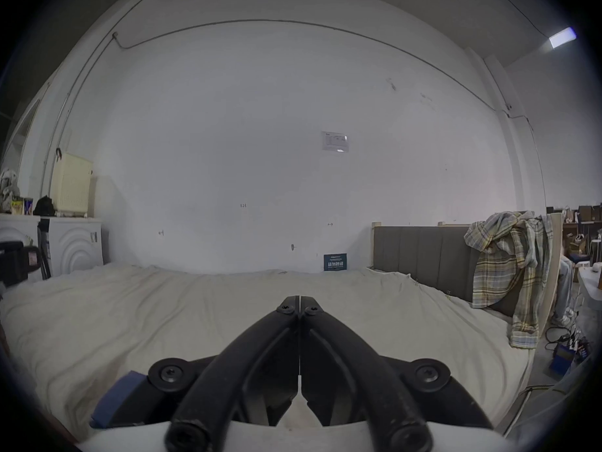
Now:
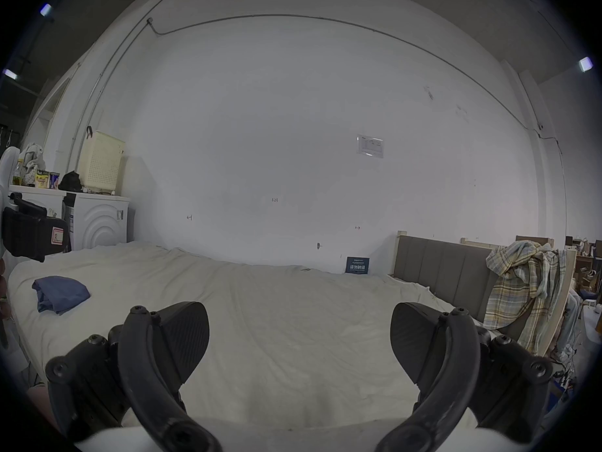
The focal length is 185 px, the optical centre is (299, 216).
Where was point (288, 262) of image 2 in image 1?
[264, 267]
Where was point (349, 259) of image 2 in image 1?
[326, 256]
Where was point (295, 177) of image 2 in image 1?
[261, 181]
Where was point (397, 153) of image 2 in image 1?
[363, 146]
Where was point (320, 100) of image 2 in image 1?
[281, 101]
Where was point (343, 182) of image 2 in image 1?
[310, 180]
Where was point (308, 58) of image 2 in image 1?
[268, 61]
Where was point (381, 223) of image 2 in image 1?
[354, 217]
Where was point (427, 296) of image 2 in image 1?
[409, 283]
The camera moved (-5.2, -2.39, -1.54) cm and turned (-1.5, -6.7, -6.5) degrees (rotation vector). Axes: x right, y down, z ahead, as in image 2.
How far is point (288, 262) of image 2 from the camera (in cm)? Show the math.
Same point in image 1: (264, 267)
Lens distortion: small
Without the rotation = (264, 267) rotated by (1.5, 6.7, 6.5) degrees = (281, 258)
Shift in x = 281 - 288 = -7 px, too small to triangulate
Estimated depth ~ 126.1 cm
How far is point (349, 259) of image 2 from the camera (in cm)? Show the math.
Same point in image 1: (326, 256)
Lens distortion: small
Without the rotation = (326, 256) rotated by (1.5, 6.7, 6.5) degrees = (344, 256)
Shift in x = 344 - 349 = -5 px, too small to triangulate
Estimated depth ~ 128.3 cm
